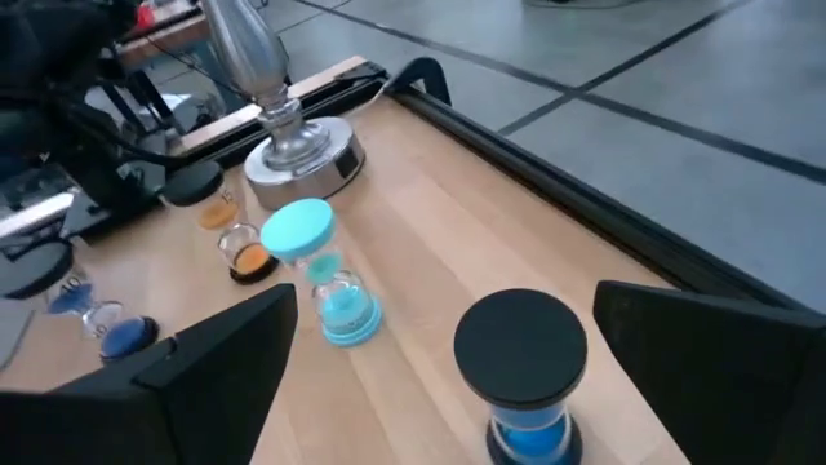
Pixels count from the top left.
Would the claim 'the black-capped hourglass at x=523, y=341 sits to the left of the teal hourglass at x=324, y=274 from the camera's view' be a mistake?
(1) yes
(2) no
1
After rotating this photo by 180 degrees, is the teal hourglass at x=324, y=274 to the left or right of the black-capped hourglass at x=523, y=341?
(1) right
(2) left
1
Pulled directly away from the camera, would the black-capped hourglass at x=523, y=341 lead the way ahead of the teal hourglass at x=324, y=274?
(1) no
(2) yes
1
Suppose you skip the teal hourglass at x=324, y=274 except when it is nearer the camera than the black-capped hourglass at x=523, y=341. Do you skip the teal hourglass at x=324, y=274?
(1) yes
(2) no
1
